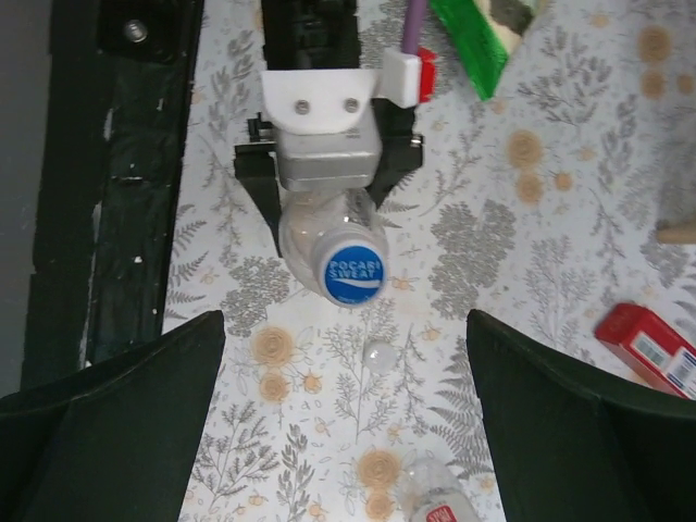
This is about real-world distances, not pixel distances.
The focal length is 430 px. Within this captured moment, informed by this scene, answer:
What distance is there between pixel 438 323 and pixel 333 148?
0.31 meters

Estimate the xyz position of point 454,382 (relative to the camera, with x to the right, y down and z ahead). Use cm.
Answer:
(11.1, 12.2, 44.8)

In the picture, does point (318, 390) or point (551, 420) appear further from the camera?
point (318, 390)

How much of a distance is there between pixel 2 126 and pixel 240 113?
0.22 meters

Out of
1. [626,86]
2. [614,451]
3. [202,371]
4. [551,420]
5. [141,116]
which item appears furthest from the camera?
[626,86]

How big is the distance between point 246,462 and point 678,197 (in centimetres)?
54.0

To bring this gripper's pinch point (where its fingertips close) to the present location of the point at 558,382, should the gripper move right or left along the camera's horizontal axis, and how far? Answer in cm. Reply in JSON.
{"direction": "right", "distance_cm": 4.4}

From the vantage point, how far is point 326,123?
168 millimetres

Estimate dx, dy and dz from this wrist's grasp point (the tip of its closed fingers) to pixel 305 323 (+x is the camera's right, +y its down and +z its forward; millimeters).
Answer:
(-42, 39, 279)

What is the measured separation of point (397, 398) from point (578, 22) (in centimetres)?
43.3

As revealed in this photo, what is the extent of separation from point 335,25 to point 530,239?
1.036 ft

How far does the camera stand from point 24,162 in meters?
0.39

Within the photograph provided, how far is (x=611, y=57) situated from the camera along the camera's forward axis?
44.4 cm

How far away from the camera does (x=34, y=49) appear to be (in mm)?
389

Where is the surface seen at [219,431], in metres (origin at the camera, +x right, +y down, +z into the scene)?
(-0.130, 0.166, 0.427)

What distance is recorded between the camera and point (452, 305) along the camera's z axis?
1.453ft

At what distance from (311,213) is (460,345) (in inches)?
11.73

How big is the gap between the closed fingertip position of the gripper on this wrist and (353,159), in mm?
65

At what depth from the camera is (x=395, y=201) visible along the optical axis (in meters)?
0.43

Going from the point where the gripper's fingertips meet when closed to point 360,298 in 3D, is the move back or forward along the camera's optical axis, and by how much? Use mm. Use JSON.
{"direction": "forward", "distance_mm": 26}

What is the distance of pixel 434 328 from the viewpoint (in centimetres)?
44.3

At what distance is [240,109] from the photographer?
1.342 ft

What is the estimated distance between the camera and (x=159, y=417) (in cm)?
9.9

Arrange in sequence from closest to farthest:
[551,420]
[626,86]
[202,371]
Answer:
1. [551,420]
2. [202,371]
3. [626,86]

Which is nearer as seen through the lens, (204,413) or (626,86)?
(204,413)

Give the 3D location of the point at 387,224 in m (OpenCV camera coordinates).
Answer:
(0.039, -0.041, 0.431)

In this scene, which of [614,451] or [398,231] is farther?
[398,231]
